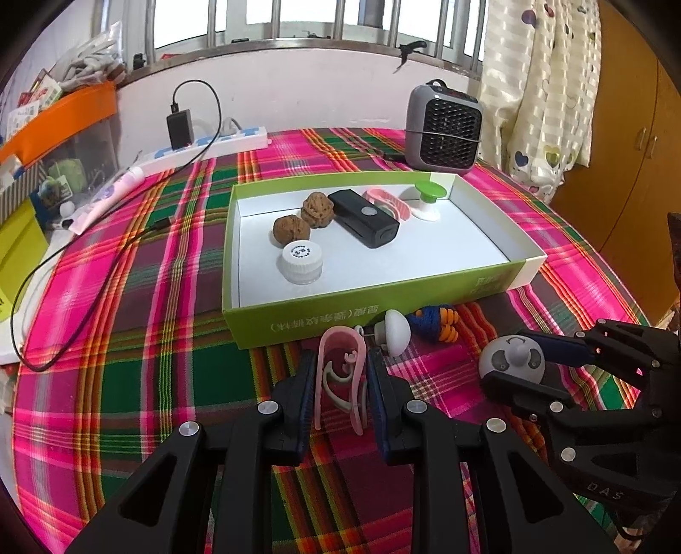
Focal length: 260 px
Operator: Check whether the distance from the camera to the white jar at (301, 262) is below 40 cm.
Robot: Yes
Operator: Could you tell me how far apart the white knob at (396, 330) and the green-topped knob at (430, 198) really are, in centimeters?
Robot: 15.9
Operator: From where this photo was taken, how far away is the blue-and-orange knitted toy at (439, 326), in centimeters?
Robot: 14.4
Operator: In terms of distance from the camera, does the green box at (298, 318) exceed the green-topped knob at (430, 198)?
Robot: No
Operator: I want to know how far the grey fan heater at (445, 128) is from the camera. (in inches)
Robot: 11.1
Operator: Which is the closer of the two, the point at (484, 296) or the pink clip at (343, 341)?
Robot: pink clip at (343, 341)
